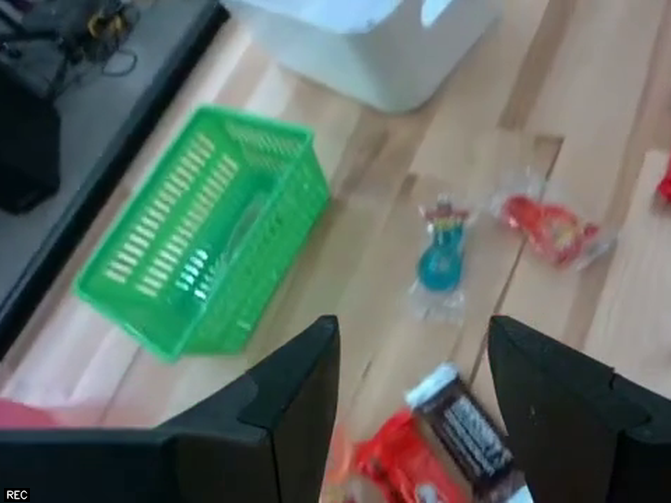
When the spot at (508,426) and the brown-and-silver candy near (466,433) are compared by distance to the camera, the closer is the spot at (508,426).
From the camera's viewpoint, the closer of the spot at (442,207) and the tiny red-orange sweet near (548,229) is the tiny red-orange sweet near (548,229).
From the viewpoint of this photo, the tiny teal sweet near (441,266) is 25 centimetres away.
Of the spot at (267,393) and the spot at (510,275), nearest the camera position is the spot at (267,393).
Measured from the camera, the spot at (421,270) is 26 centimetres away.
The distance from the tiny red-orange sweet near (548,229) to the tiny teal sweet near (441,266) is 6 centimetres.
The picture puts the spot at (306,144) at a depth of 26 centimetres.
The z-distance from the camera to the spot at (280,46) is 36 centimetres.
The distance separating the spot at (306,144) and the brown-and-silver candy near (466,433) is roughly 18 centimetres.
